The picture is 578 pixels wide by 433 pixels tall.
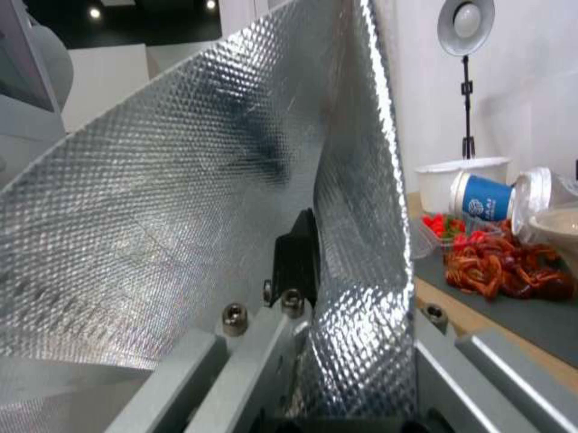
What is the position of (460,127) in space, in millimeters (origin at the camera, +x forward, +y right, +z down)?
(1103, 635, -257)

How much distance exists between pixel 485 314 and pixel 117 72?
3716 mm

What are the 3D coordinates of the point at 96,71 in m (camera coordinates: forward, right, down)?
(3.065, -2.072, -1.171)

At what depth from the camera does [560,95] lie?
724 mm

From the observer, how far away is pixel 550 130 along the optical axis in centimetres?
76.0

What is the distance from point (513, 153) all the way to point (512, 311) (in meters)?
0.787

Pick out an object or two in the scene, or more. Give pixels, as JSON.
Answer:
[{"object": "food delivery bag", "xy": [198, 199]}]

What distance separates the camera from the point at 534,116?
0.834m

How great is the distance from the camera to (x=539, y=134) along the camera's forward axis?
0.795m

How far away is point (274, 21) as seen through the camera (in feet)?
0.386

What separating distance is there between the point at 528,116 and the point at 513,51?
6.11 inches

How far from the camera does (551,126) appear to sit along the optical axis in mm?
756

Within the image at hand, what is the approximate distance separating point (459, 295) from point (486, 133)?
0.841 m

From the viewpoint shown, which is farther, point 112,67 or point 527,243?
point 112,67

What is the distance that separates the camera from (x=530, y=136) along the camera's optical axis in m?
0.855

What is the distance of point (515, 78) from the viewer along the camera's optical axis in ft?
2.878

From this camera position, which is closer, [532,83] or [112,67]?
[532,83]

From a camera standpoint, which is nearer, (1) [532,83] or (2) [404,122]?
(1) [532,83]
